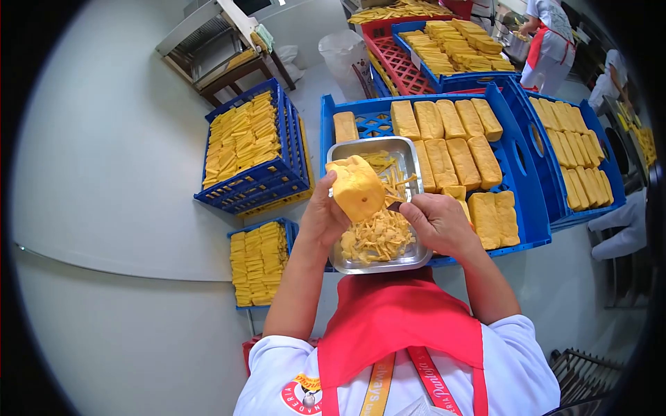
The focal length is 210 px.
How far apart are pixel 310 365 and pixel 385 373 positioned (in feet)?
0.362

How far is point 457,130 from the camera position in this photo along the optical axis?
18.80 inches

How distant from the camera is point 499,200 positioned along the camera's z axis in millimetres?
408

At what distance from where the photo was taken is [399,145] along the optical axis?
1.615 ft

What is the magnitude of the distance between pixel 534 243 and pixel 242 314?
5.249 ft

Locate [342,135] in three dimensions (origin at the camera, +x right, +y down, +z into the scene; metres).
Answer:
(0.011, -0.210, 0.544)

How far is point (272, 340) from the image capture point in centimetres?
29.3

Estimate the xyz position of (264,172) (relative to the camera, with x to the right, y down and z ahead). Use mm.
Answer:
(-403, -226, 1107)

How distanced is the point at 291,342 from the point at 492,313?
335 millimetres

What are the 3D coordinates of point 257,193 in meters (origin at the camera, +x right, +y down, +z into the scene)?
(-0.530, -0.133, 1.331)

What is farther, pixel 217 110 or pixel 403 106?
pixel 217 110

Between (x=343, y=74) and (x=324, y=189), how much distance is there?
4.266ft

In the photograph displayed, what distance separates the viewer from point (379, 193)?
30.2 cm

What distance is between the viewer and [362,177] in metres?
0.294

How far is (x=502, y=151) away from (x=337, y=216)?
540 mm

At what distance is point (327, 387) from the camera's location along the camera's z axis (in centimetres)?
18.3

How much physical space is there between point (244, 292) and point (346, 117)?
122.2cm

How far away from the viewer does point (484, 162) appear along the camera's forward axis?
436mm

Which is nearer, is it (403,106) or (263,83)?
(403,106)

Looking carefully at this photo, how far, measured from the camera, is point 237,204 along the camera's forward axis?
4.523 ft
